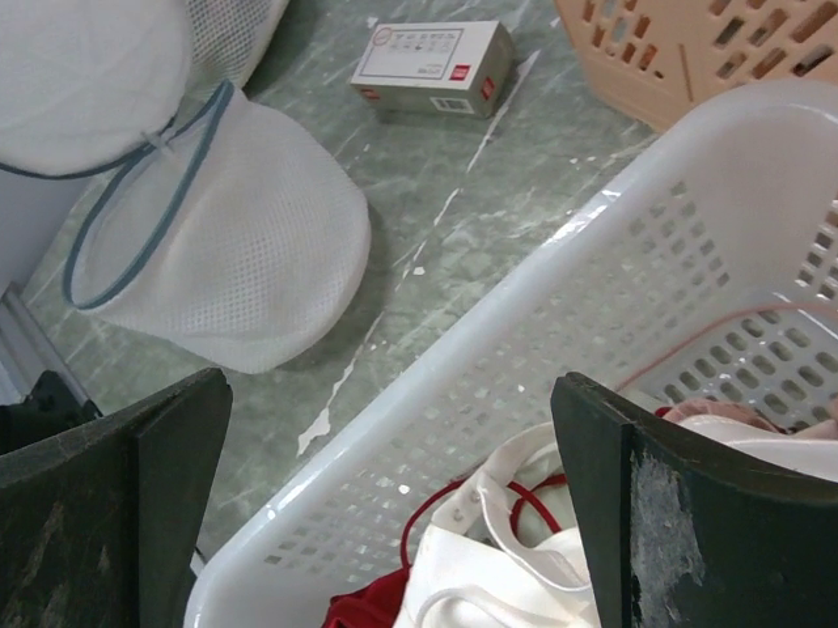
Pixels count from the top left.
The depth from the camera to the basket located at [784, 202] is 0.222 meters.
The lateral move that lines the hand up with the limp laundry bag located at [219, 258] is 0.112 meters to the left.
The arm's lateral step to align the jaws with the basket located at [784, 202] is 0.153 meters to the right.
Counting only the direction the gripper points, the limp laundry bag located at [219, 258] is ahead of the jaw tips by 0.164 meters.
